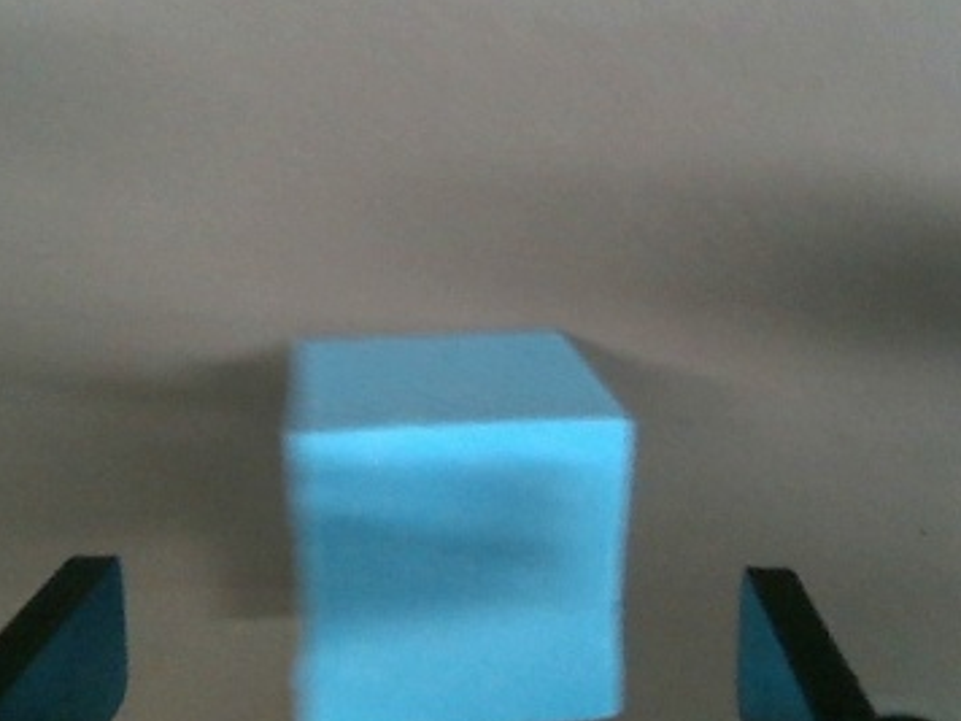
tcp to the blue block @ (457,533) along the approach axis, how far 1.9 centimeters
